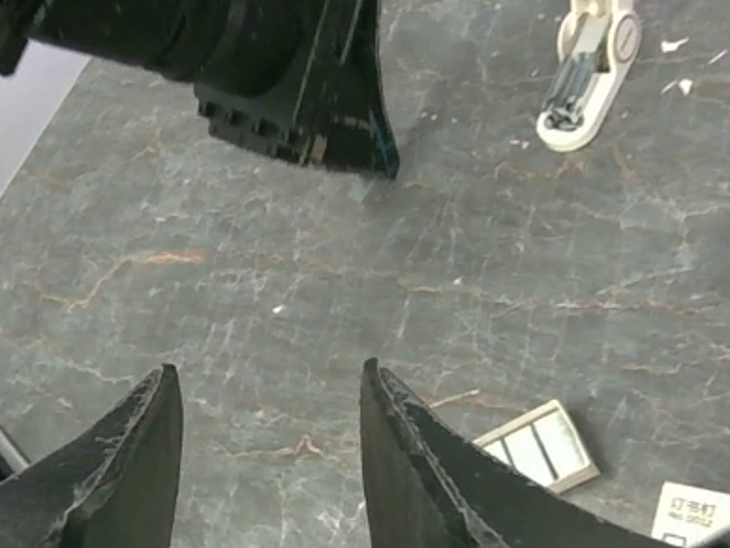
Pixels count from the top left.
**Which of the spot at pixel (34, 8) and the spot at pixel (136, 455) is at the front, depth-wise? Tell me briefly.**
The spot at pixel (136, 455), I think.

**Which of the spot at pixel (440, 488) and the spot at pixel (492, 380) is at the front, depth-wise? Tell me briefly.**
The spot at pixel (440, 488), I think.

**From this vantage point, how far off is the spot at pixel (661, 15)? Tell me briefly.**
39.2 centimetres from the camera.

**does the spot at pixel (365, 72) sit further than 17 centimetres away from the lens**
yep

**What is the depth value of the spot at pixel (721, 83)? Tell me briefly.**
That's 35.9 centimetres.

